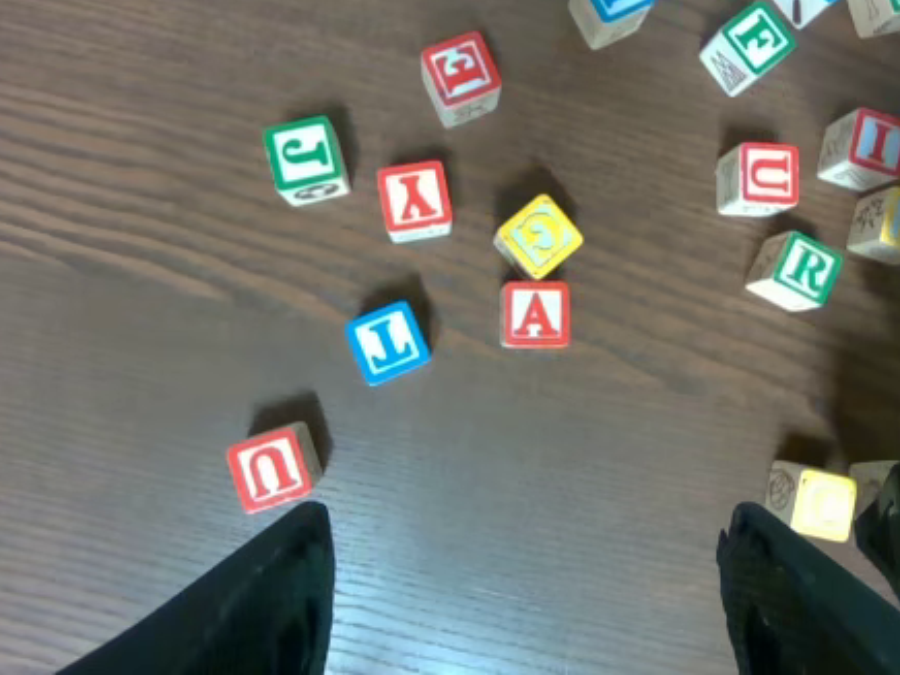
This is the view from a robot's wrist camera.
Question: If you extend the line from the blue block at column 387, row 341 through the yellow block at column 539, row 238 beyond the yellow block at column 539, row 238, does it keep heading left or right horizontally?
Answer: right

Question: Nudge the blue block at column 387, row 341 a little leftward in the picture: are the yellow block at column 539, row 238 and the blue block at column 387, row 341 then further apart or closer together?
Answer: further apart

